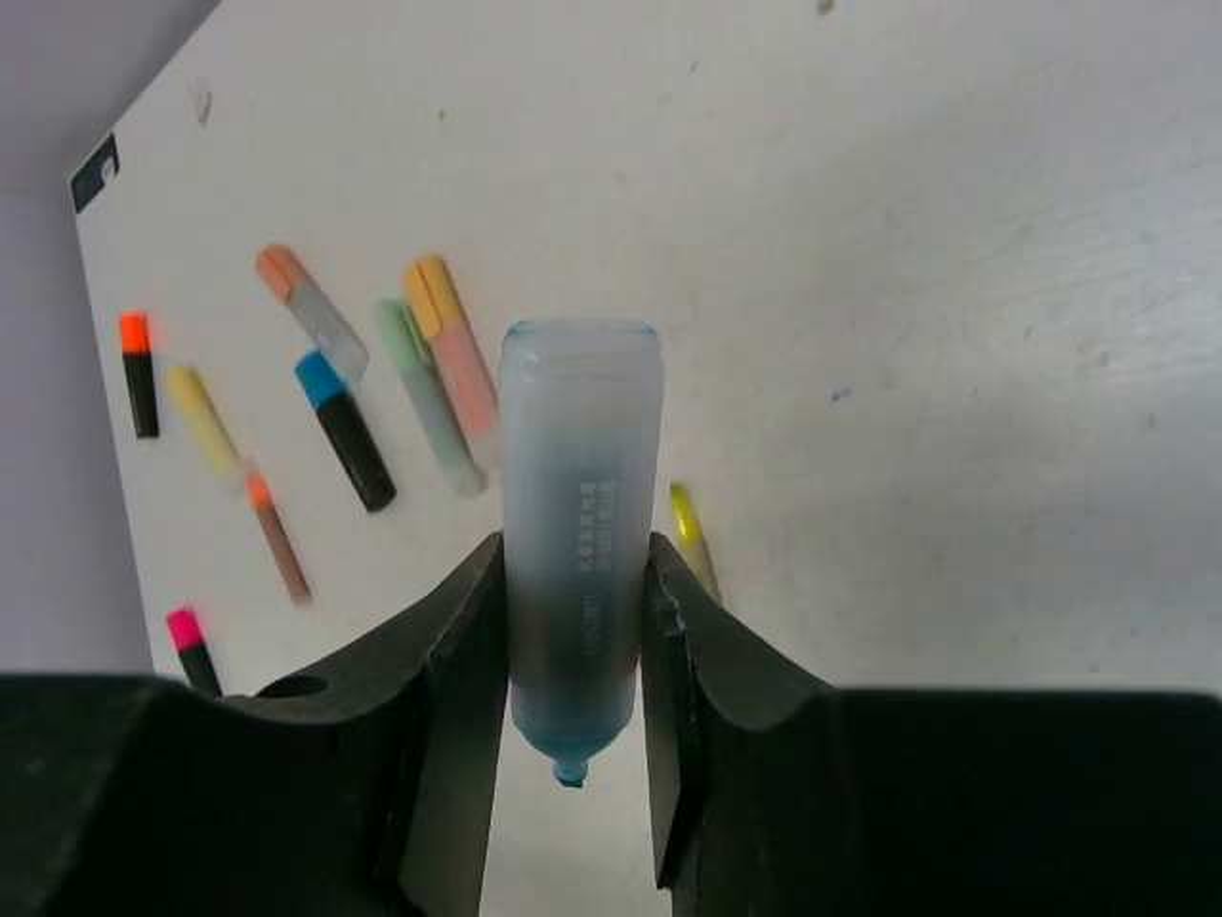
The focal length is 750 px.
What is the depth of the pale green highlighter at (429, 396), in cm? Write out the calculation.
Physical size ≈ 12.3 cm
Edges: (386, 301), (474, 494)
Apparent size = √((474 − 386)² + (494 − 301)²) = 212 px
Distance from the camera = focal length × physical size ÷ apparent size = 750 × 12.3 ÷ 212 = 43.5 cm
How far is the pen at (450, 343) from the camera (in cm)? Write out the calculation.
Physical size ≈ 11.5 cm
Edges: (418, 262), (496, 455)
Apparent size = √((496 − 418)² + (455 − 262)²) = 208 px
Distance from the camera = focal length × physical size ÷ apparent size = 750 × 11.5 ÷ 208 = 41.5 cm
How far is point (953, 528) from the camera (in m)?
0.26
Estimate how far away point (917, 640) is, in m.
0.27
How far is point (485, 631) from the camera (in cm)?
10.1
